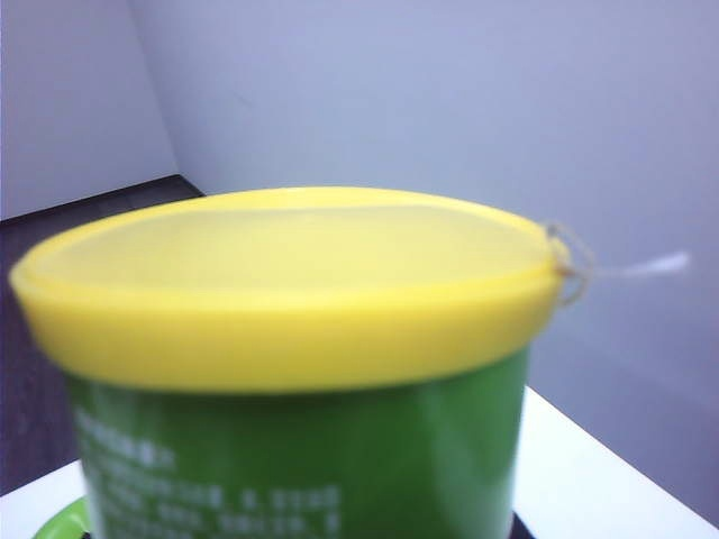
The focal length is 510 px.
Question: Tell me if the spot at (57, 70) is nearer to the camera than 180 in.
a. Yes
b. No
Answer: a

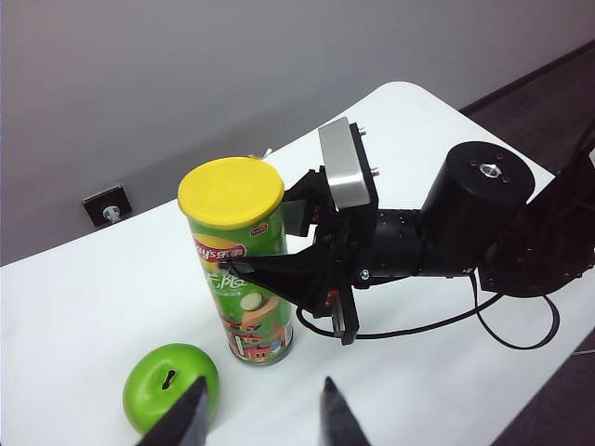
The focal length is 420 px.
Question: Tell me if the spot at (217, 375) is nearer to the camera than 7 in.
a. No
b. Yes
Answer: a

